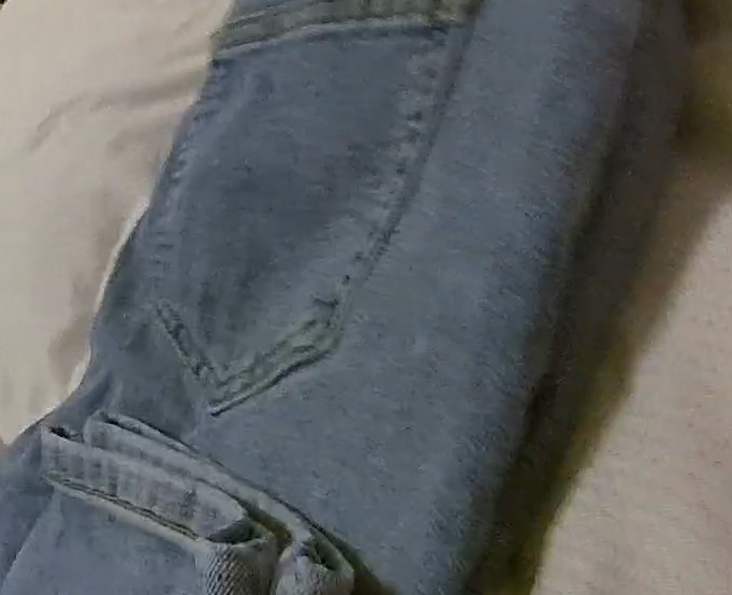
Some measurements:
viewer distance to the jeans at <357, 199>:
159mm
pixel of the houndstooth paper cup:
not in this picture
